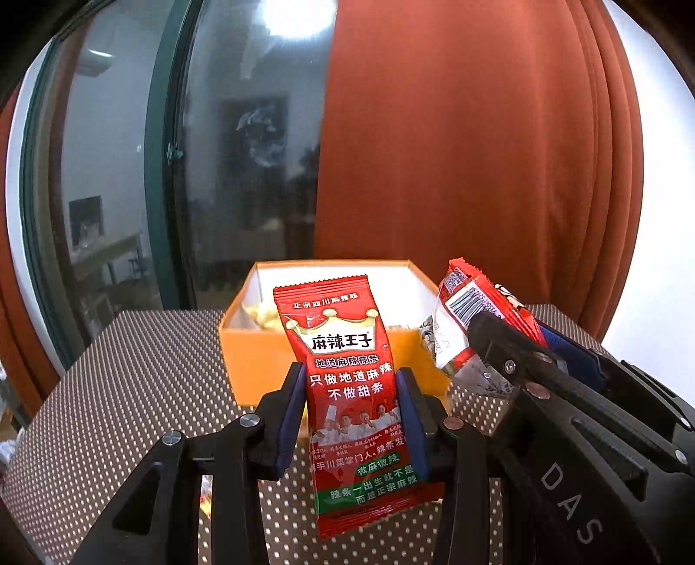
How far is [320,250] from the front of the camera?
43.1 cm

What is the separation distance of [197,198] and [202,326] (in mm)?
320

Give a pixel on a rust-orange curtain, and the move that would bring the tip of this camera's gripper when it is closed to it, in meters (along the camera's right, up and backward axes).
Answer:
(456, 152), offset (0.188, 0.311, -0.268)

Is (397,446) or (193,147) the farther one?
(193,147)

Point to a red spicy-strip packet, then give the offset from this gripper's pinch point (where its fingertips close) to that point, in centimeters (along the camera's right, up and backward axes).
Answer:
[354,391], offset (0.1, -0.3, 1.9)

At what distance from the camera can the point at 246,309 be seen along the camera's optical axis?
0.976 ft

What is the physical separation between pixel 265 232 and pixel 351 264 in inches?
10.53

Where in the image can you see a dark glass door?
[243, 152]

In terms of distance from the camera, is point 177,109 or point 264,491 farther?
point 177,109

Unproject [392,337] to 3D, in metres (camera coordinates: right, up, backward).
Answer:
(0.038, -0.030, -0.251)

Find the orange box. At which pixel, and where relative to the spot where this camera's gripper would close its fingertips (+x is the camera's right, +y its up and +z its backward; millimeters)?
(261, 361), offset (-89, -20, -116)

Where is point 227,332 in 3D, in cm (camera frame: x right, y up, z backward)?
(-11.7, -2.6, -22.9)

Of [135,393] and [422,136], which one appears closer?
[135,393]

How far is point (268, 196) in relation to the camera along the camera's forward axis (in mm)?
533

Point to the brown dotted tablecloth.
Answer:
(109, 391)

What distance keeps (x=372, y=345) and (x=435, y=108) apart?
1.497 feet

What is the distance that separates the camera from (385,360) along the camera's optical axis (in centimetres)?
11.9

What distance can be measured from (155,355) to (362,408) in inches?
14.34

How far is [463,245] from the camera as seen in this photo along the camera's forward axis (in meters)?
0.479

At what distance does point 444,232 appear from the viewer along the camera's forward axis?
18.14 inches

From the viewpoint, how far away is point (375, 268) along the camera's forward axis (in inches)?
16.90

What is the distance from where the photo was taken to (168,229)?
0.477 m
